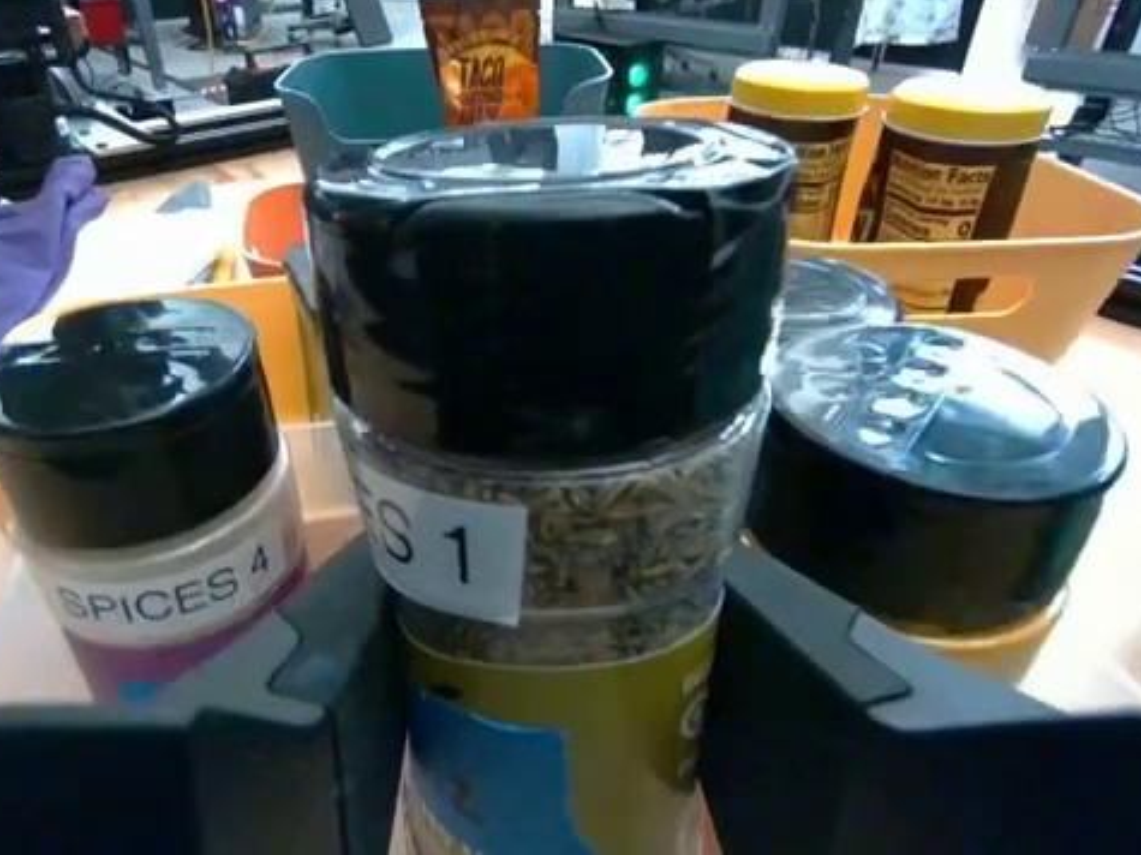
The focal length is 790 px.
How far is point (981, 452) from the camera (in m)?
0.095
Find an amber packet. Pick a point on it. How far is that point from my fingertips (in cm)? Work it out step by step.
Where the fingertips would meet: pixel (537, 557), depth ≈ 10.9 cm
Amber packet: pixel (493, 34), depth ≈ 48.0 cm
Ahead = object depth - fingertip depth = 48.0 - 10.9 = 37.1 cm
Right of the fingertips ≈ 0.9 cm
Down from the fingertips ≈ -25.7 cm
Straight-line distance = sqrt(ahead^2 + right^2 + down^2) = sqrt(37.1^2 + 0.9^2 + (-25.7)^2) = 45.1 cm
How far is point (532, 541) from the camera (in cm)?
6.7
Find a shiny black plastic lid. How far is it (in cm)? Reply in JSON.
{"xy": [118, 407], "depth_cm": 11.1}
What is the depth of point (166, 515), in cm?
11.8
